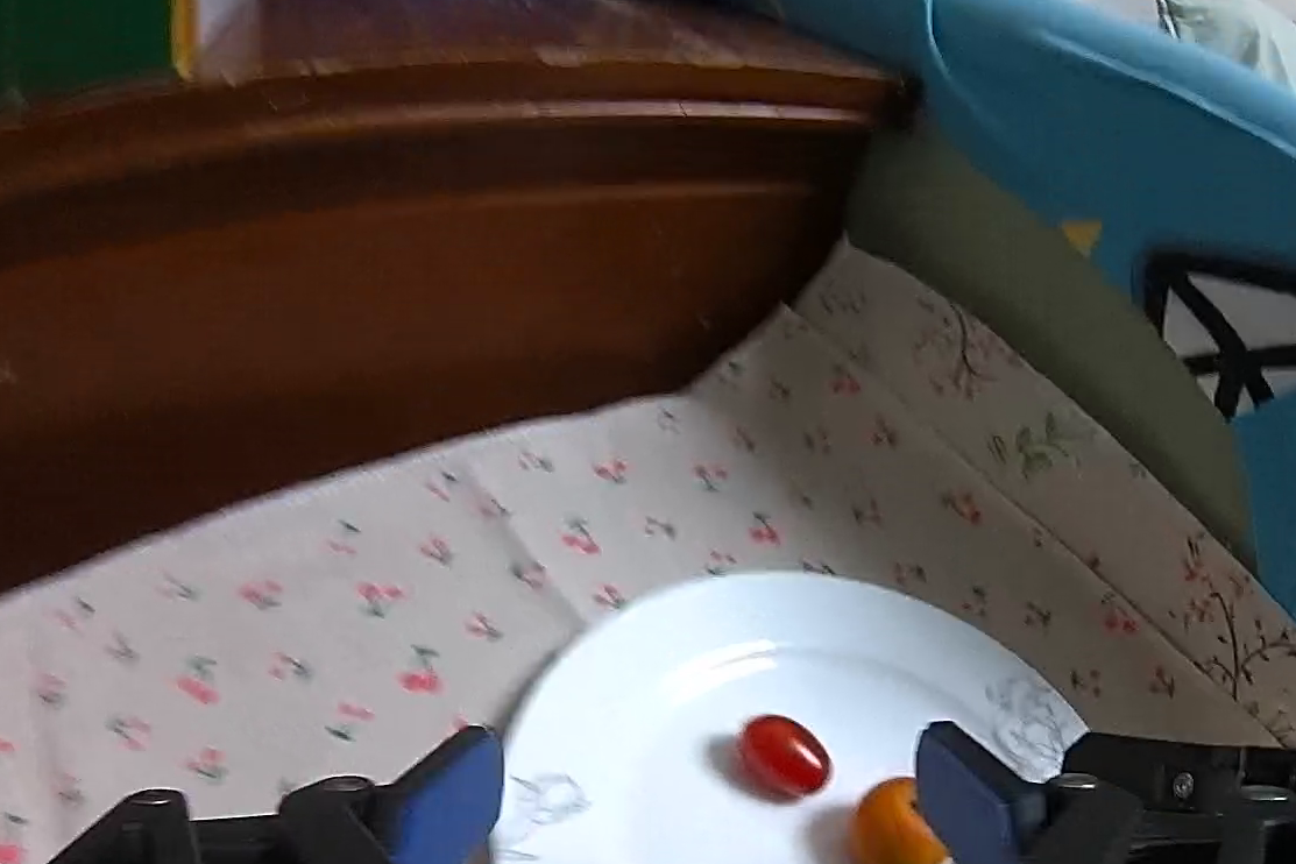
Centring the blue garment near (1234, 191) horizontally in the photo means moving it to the left.
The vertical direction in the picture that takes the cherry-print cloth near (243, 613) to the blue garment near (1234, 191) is up.
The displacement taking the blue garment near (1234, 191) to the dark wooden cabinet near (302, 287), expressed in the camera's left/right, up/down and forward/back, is 13 inches to the left, 1 inch down and 2 inches forward.
